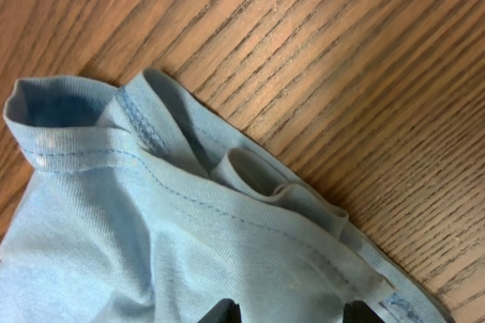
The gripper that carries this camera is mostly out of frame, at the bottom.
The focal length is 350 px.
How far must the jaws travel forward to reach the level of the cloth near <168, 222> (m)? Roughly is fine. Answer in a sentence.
The approach depth from the fingertips to the cloth near <168, 222> is about 0.04 m.
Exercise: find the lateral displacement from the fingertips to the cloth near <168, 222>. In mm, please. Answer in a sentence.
Measured sideways from the fingers, the position of the cloth near <168, 222> is 47 mm left.
